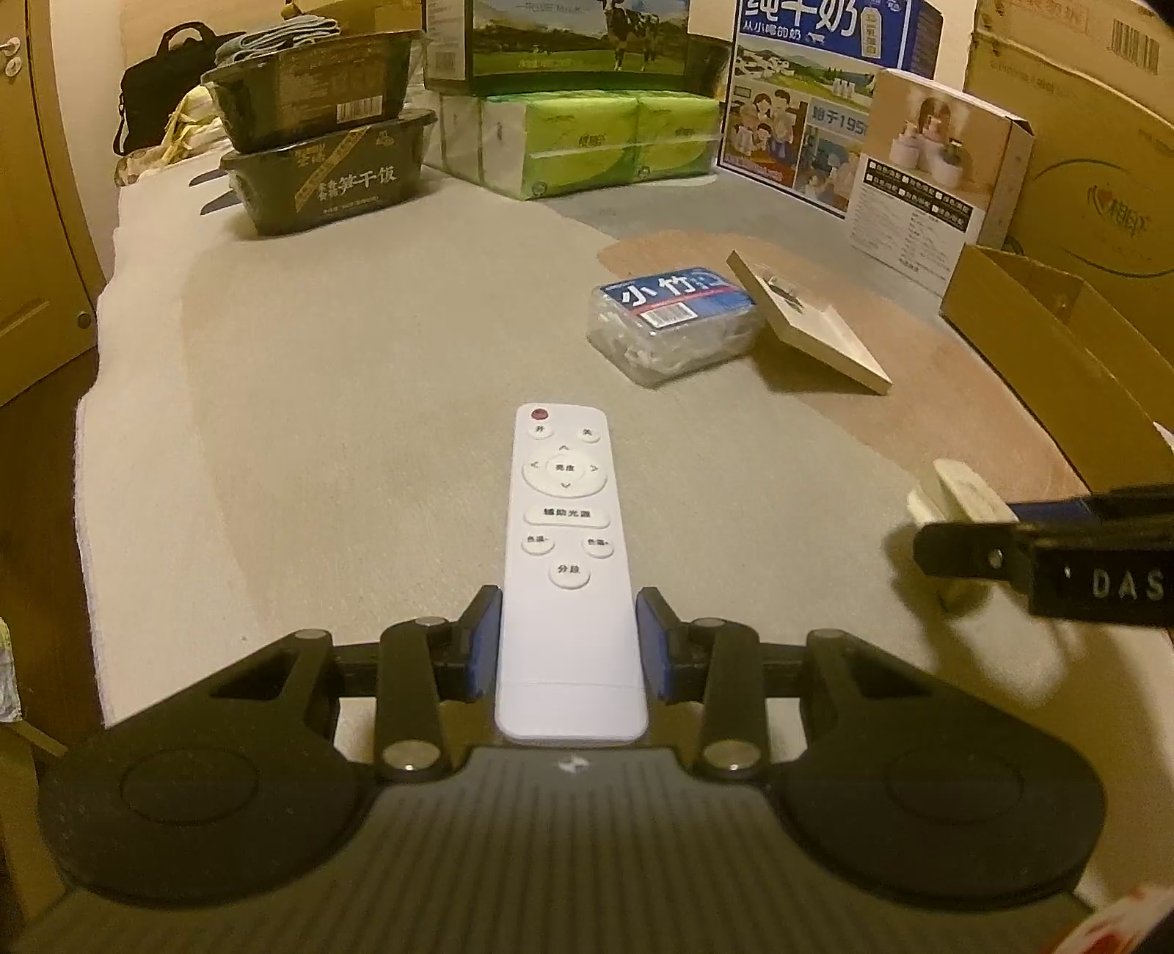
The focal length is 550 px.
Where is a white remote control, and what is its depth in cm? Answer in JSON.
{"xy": [569, 664], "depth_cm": 13.3}
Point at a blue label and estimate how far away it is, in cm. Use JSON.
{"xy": [666, 299], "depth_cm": 26.2}
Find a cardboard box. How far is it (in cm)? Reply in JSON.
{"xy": [943, 160], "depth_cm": 32.4}
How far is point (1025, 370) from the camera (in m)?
0.274
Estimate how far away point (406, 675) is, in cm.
7.9
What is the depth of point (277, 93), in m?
0.319
